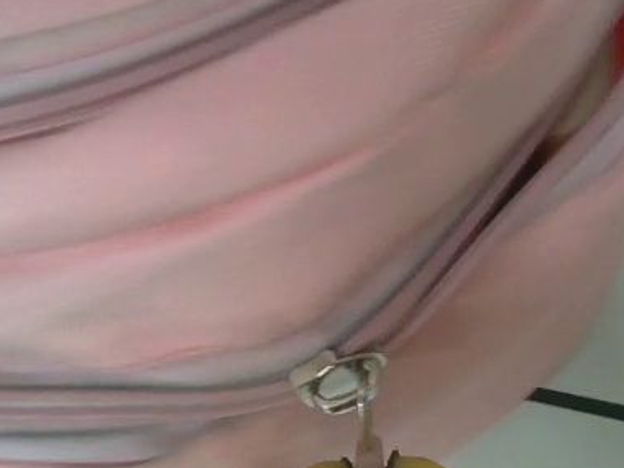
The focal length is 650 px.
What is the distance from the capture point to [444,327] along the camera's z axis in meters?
0.147

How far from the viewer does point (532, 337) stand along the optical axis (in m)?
0.149

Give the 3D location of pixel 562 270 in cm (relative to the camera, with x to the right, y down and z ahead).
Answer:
(5.8, 0.8, 14.7)

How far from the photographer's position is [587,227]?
0.146 meters

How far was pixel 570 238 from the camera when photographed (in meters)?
0.146

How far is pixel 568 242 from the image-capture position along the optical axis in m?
0.146

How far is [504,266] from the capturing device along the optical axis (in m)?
0.146

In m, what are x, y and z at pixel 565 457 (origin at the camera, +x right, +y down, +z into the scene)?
(0.062, 0.055, 0.152)

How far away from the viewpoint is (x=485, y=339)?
14.7 cm

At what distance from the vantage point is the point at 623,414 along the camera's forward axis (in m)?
0.151

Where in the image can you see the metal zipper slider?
[339,381]
